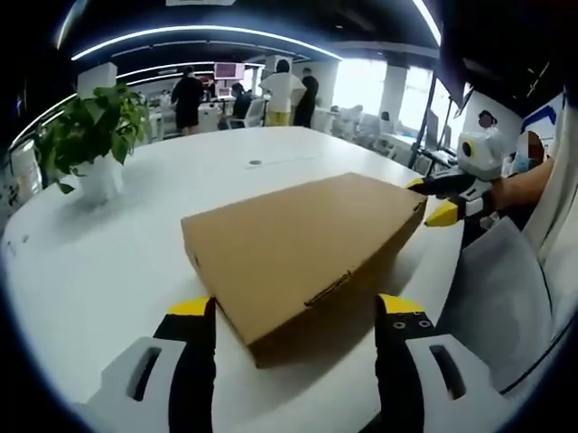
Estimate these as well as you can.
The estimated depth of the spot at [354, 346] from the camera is 0.172 m.
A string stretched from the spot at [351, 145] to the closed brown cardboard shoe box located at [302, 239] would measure 0.976 m.
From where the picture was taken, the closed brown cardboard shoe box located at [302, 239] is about 0.159 m away.
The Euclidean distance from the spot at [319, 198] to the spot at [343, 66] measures 6.115 m.
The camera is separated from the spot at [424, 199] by 0.230 m.
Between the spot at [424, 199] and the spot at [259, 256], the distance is 0.238 m.
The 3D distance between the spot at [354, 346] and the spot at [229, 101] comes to 3.393 m.
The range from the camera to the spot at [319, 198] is 0.227 m.
